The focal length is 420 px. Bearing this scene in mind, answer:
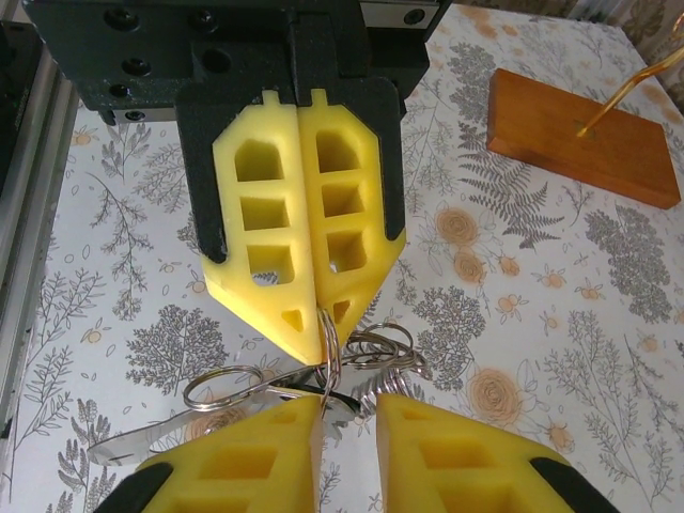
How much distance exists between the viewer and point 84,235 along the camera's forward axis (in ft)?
0.980

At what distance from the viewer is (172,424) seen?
0.249 meters

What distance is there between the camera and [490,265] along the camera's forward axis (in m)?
0.361

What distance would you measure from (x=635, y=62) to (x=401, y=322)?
1.851 ft

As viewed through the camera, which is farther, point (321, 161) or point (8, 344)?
point (8, 344)

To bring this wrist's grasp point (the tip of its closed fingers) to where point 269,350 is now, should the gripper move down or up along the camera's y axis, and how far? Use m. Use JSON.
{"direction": "down", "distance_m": 0.029}

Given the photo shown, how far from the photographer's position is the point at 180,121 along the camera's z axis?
8.9 cm

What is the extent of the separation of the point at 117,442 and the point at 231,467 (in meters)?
0.215

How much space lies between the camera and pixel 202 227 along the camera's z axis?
9.2cm

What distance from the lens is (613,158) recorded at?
443 mm

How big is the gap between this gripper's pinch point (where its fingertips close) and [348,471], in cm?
19.5

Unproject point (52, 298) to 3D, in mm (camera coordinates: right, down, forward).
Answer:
(-194, 28, 274)

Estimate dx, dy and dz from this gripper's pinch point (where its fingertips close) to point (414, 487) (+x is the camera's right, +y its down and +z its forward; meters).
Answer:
(0.008, -0.004, -0.036)

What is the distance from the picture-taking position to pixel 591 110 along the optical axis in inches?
18.73

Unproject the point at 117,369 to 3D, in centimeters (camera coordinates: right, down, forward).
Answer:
(-14.4, 7.1, 26.1)

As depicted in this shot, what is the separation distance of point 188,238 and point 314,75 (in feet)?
0.806

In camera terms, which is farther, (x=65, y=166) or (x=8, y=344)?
(x=65, y=166)

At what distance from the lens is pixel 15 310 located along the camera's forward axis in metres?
0.266

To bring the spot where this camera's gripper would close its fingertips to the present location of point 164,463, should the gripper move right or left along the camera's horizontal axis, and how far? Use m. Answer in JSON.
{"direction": "left", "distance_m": 0.029}

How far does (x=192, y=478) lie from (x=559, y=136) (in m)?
0.483

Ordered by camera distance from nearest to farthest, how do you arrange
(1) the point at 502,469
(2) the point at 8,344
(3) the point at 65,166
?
(1) the point at 502,469 → (2) the point at 8,344 → (3) the point at 65,166

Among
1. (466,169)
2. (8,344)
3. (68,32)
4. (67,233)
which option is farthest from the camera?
(466,169)

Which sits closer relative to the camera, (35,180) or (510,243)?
(35,180)

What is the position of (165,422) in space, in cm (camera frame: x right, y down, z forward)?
(-10.8, 10.0, 24.8)

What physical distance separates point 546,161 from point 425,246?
18.0 cm

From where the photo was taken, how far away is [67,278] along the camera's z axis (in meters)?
0.282

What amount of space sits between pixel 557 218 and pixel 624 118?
188 mm
